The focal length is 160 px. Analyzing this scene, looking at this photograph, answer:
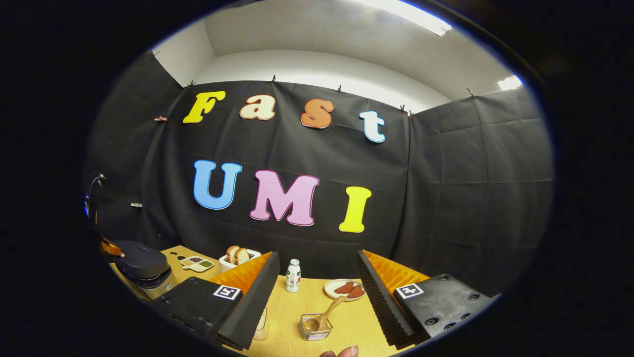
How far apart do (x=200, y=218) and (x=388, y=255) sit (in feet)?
4.118

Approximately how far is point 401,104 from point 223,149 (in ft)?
5.568

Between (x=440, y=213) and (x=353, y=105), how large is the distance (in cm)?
105.9

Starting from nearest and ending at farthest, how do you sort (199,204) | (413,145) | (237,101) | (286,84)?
(199,204) → (237,101) → (286,84) → (413,145)

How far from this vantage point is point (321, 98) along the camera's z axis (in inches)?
40.51

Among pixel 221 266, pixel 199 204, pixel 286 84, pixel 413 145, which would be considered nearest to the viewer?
pixel 221 266

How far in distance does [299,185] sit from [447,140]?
1.110 meters

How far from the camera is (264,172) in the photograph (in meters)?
0.863

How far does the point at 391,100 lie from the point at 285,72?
108.3cm

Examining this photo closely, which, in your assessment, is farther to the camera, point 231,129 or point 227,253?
point 231,129

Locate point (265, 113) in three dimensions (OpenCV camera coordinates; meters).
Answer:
(-0.345, -0.516, 0.913)

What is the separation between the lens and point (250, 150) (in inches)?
34.09

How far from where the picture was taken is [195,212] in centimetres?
74.7

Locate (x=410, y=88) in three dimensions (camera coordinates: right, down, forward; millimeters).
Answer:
(1170, -1342, 1394)

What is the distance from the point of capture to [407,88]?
54.50 inches

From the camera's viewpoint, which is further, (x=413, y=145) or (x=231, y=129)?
(x=413, y=145)

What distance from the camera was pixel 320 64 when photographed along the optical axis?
3.884 feet

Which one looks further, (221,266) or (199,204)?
(199,204)

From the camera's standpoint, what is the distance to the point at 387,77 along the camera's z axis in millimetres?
1372

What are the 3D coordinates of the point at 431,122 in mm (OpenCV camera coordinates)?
(962, -573, 993)

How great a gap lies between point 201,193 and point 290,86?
1049 millimetres

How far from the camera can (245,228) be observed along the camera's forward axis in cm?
80.3

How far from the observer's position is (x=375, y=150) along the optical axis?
1019 mm
